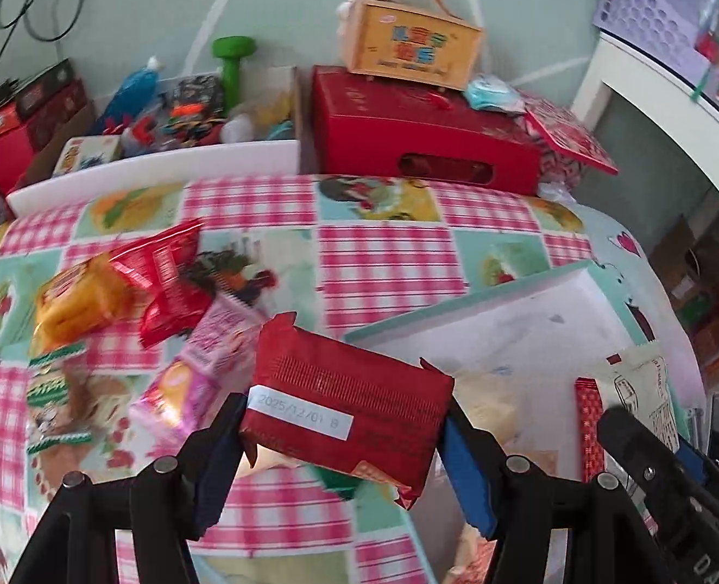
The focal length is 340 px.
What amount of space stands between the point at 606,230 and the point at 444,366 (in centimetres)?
37.9

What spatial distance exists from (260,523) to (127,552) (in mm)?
98

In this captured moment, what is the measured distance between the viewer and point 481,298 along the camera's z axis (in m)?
0.258

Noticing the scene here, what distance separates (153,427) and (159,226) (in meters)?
0.183

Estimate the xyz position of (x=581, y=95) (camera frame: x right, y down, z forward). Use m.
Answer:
(0.490, -0.434, 0.512)

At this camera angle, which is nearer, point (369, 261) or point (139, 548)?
point (139, 548)

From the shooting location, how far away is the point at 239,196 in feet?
0.963

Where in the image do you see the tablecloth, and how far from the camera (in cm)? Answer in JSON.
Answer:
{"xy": [388, 265], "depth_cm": 28.5}

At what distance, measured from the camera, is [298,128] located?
35.5 cm

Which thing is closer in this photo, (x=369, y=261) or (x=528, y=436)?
(x=528, y=436)

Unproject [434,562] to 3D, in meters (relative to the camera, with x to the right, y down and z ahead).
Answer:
(0.051, 0.169, 0.155)

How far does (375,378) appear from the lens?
10.3cm

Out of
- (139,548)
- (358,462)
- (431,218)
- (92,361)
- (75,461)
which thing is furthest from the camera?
(431,218)

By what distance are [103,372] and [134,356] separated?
0.031 metres

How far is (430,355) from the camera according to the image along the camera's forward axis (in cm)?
24.4

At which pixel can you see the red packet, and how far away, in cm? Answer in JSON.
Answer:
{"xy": [347, 407], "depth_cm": 9.8}

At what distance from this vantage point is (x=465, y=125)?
419 mm

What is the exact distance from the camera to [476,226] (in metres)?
0.325

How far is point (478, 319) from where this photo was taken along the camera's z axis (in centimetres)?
27.0
